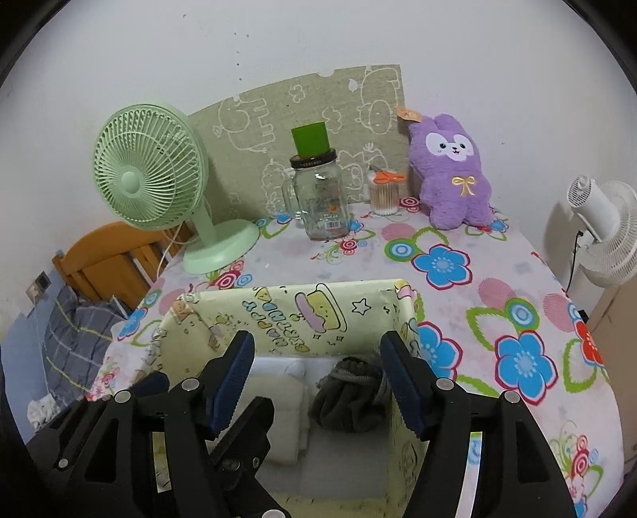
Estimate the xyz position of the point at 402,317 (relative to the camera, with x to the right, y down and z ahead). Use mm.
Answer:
(53, 27, 143)

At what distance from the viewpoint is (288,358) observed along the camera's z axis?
0.219 m

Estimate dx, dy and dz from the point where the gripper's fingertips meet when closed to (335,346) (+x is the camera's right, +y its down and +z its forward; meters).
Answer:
(0.015, 0.025, 0.070)

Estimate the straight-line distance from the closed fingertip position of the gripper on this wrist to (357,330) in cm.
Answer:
6.3

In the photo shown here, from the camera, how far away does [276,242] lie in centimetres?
44.2

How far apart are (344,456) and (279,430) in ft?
0.182

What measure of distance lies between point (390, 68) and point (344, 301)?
0.443 meters

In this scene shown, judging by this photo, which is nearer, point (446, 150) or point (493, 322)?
point (493, 322)

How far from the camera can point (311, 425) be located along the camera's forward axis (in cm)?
17.4

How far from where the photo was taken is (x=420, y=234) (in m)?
0.364

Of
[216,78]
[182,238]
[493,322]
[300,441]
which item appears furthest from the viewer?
[182,238]

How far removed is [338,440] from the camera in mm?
162

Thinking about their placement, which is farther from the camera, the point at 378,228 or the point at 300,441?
the point at 378,228

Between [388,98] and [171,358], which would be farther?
[388,98]

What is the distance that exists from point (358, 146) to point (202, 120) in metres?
0.334

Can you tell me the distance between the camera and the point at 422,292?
0.272m

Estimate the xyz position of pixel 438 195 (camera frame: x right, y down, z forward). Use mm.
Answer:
(195, -124, 345)

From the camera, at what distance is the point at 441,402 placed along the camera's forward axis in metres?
0.064

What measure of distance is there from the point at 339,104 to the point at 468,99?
27.0 centimetres

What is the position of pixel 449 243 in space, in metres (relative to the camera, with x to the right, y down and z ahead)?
(0.201, -0.045, 0.331)

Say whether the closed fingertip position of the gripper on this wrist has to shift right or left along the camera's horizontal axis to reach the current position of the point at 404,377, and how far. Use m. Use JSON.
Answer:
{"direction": "right", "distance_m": 0.032}

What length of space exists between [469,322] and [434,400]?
19.9cm

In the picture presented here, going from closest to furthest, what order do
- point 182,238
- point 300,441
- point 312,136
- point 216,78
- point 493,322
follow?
point 300,441, point 493,322, point 312,136, point 216,78, point 182,238

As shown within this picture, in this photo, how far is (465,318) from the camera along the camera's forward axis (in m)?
0.228

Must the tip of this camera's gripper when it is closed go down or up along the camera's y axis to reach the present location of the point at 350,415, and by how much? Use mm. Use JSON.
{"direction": "down", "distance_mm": 64}

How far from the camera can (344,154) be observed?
44.7cm

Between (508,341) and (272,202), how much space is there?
504mm
